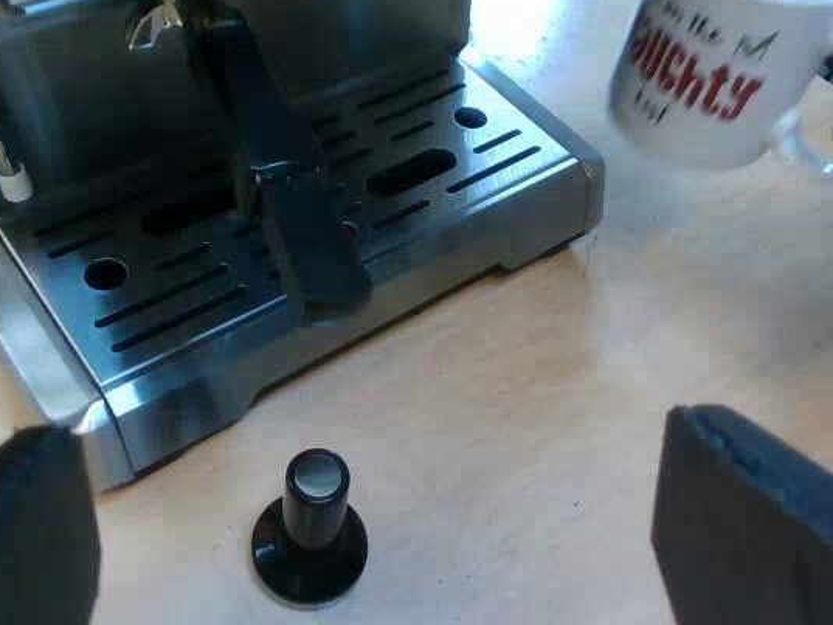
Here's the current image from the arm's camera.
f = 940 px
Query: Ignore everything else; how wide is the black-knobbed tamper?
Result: ~0.047 meters
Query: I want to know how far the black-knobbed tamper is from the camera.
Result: ~0.366 meters
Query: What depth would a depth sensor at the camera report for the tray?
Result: ~0.420 meters
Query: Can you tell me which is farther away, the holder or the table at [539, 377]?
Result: the table
